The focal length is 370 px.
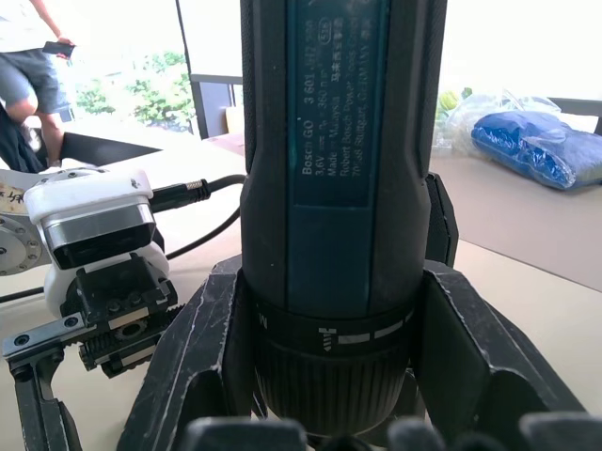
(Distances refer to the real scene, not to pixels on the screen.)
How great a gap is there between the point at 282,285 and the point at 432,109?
0.136 ft

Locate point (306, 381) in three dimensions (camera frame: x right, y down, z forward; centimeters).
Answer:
(0.1, 3.3, 7.4)

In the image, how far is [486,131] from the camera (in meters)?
0.503

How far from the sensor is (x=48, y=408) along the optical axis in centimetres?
12.2

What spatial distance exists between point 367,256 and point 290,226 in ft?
0.048

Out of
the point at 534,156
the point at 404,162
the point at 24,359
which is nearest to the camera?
the point at 404,162

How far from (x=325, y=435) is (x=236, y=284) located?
0.128 ft

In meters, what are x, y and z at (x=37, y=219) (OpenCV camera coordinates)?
(-0.105, -0.001, 0.144)

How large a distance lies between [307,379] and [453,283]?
3.5 cm

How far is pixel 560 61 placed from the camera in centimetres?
67.3

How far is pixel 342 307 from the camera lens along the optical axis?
6.7cm

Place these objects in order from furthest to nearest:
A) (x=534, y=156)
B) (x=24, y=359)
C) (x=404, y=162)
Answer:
1. (x=534, y=156)
2. (x=24, y=359)
3. (x=404, y=162)

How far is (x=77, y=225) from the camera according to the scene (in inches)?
5.70

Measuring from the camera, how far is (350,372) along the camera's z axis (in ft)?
0.237

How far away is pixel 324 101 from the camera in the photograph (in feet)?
0.197

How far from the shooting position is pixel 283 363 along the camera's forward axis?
0.075 m

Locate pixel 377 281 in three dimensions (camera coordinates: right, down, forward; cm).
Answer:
(1.4, 1.1, 6.7)

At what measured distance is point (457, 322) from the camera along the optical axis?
6.4cm

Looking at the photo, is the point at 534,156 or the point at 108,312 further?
the point at 534,156

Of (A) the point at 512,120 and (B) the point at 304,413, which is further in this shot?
(A) the point at 512,120

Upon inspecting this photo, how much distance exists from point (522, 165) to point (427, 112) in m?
0.466

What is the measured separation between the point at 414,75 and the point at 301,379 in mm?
61

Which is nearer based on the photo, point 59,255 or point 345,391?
point 345,391
